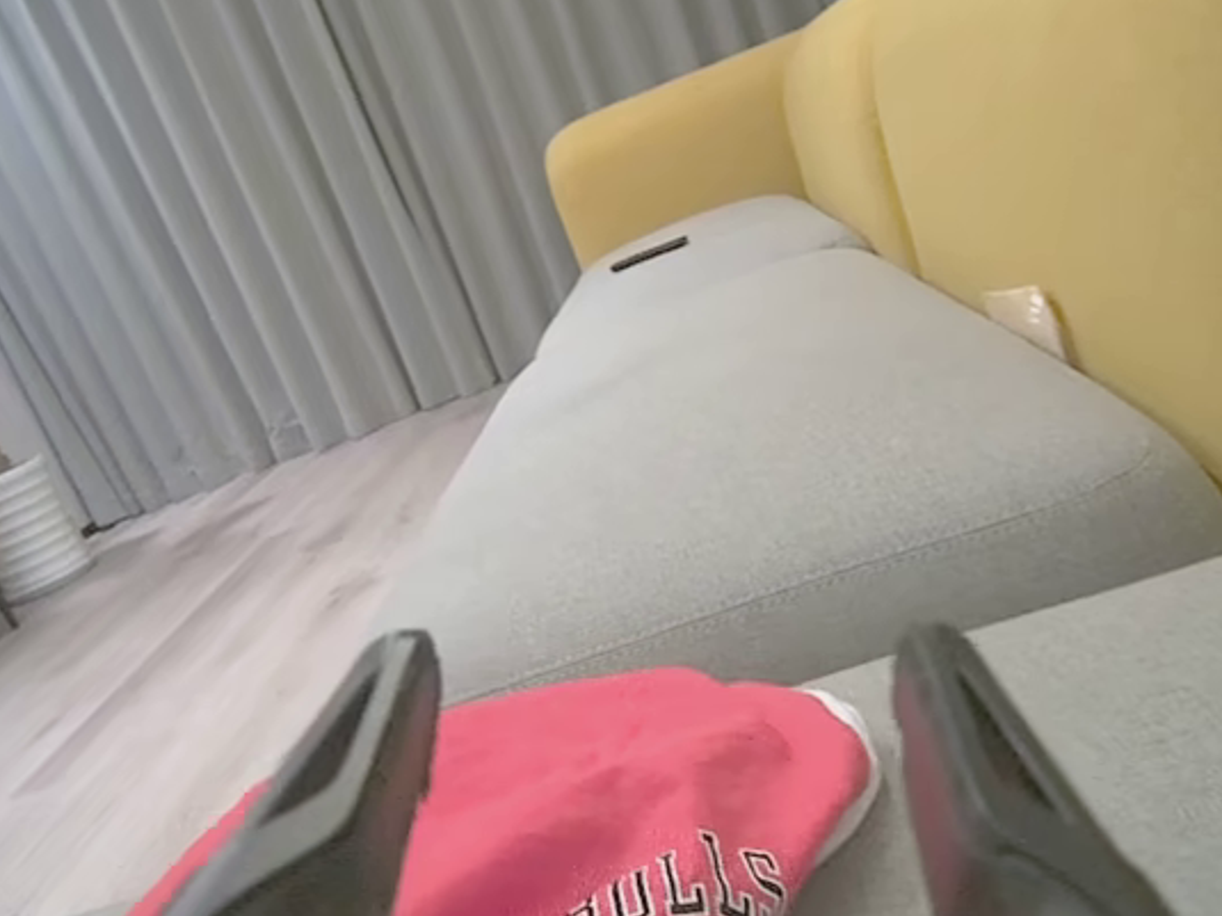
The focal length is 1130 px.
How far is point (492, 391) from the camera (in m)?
3.820
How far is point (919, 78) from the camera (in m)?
1.220
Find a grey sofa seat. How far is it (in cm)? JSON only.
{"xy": [914, 478], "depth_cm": 66.1}
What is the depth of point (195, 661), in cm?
213.8
